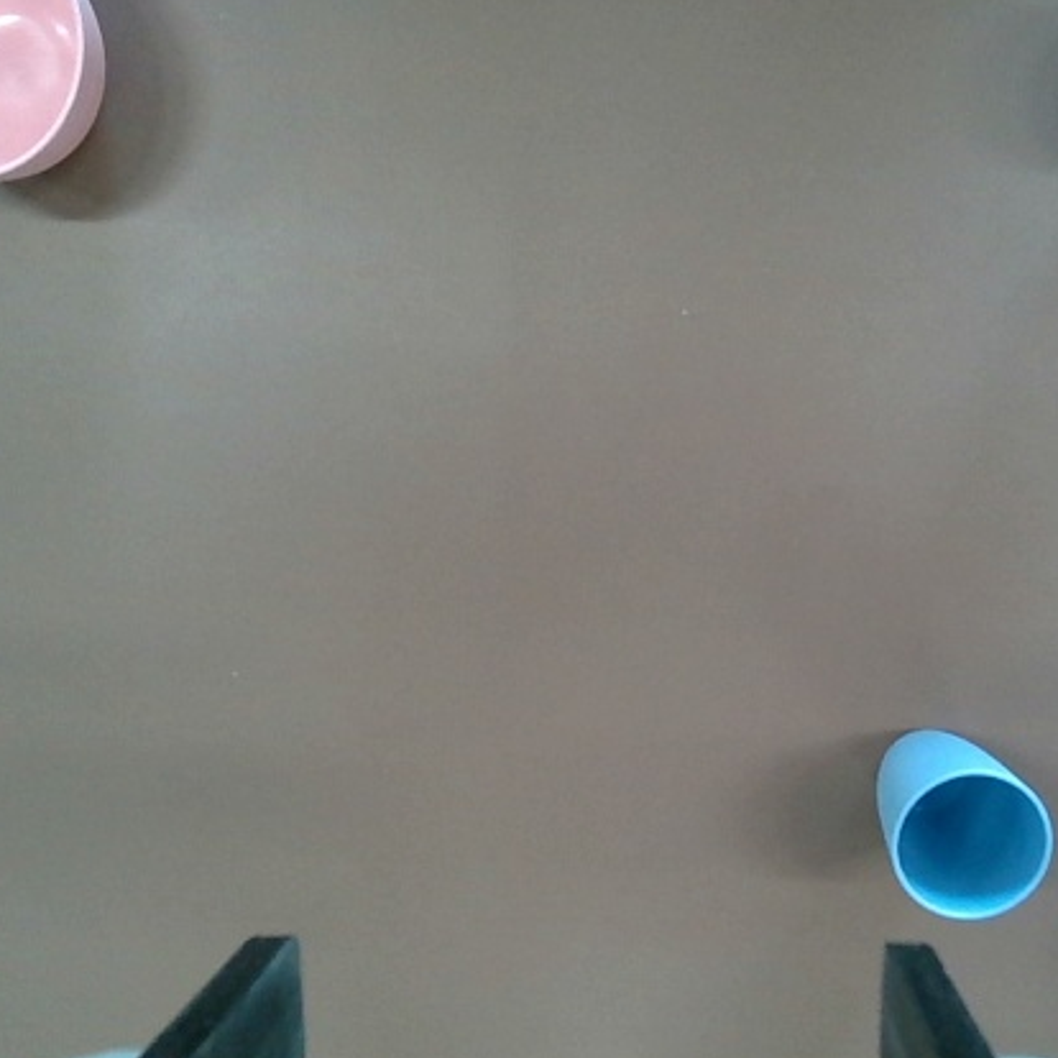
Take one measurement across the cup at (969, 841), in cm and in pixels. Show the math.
Physical span ≈ 10.7 cm
Opposite edges: (884, 756), (1025, 897)
Span in the image = sqrt((1025 - 884)^2 + (897 - 756)^2) = 199 px
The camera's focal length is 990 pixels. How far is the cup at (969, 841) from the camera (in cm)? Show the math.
Depth = focal length * physical span / span in the image = 990 * 10.7 / 199 = 53.2 cm
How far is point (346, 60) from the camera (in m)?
0.523
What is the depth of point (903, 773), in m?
0.529
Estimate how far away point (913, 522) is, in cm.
56.0
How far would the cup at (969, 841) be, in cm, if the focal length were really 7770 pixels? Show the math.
Depth = focal length * physical span / span in the image = 7770 * 10.7 / 199 = 417.8 cm
